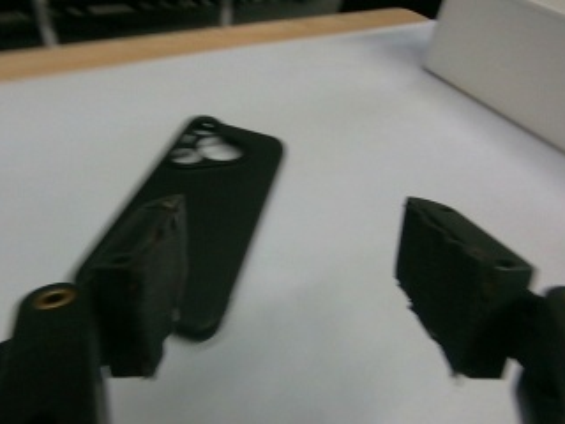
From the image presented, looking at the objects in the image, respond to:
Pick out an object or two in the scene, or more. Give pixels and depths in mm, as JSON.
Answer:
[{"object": "case", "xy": [225, 200], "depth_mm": 230}]

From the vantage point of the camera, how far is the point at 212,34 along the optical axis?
0.47 m

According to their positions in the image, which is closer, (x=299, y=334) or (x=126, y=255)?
(x=126, y=255)

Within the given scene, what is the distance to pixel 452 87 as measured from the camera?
1.356ft

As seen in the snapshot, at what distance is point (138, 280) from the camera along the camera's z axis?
6.9cm

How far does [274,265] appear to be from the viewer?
0.21 meters

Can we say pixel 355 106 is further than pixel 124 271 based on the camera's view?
Yes

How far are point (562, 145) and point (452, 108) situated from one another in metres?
0.10

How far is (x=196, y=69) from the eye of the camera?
0.36 m

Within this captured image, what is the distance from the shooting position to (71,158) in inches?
9.69

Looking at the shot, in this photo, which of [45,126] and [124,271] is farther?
[45,126]

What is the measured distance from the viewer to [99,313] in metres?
0.07

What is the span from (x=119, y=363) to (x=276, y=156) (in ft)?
0.68

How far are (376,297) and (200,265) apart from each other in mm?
97

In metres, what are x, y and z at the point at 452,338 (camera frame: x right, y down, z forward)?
(0.035, 0.026, 0.082)

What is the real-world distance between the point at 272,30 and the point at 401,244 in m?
0.47

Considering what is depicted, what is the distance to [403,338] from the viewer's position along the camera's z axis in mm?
198

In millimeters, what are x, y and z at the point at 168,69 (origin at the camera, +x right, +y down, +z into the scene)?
(-106, -132, 348)
